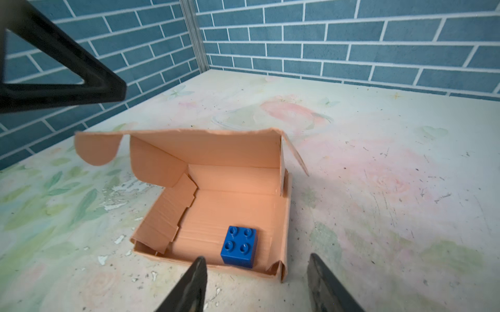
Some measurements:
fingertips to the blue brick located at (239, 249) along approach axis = 59mm.
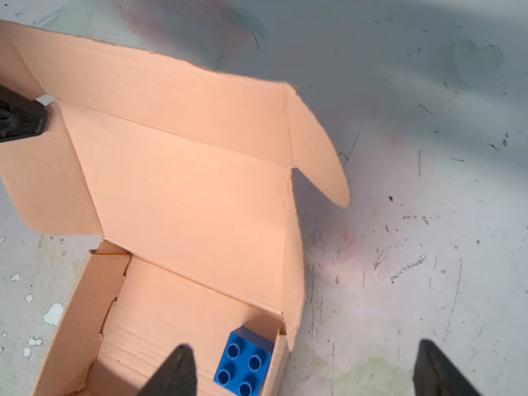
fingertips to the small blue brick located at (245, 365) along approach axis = 83mm.
